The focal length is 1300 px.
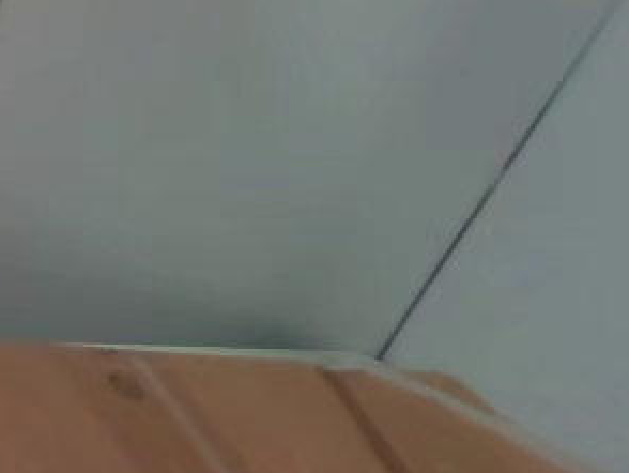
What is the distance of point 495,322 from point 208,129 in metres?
0.274

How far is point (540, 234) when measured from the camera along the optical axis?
35.23 inches

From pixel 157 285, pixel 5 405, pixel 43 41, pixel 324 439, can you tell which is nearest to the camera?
pixel 5 405

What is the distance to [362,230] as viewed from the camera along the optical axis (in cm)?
87.2

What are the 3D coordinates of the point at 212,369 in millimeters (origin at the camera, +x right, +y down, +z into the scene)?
(-29, 38, 374)

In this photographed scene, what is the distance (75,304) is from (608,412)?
0.351 metres

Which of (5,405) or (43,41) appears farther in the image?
(43,41)

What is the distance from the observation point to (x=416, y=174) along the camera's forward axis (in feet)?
2.863

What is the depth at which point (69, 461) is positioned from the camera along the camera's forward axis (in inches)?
11.63

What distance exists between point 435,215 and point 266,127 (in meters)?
0.181

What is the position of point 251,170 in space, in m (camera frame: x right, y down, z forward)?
(-0.038, -0.040, 0.784)

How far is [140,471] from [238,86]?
17.95 inches

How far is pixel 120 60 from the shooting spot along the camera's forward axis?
0.686 metres

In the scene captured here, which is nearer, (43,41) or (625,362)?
(43,41)

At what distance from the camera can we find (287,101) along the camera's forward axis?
77.1 centimetres

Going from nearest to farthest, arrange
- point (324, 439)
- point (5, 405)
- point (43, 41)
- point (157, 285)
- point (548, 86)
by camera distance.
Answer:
point (5, 405)
point (324, 439)
point (43, 41)
point (157, 285)
point (548, 86)

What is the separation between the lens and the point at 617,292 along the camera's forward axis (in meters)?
0.861

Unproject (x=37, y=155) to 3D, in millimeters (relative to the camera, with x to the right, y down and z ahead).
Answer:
(-146, -43, 685)

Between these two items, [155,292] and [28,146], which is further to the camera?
[155,292]

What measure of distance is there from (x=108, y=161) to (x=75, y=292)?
8.7 cm

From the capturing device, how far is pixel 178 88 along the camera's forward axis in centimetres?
71.8

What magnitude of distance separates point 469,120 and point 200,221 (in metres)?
0.202

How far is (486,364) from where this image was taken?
2.986 feet
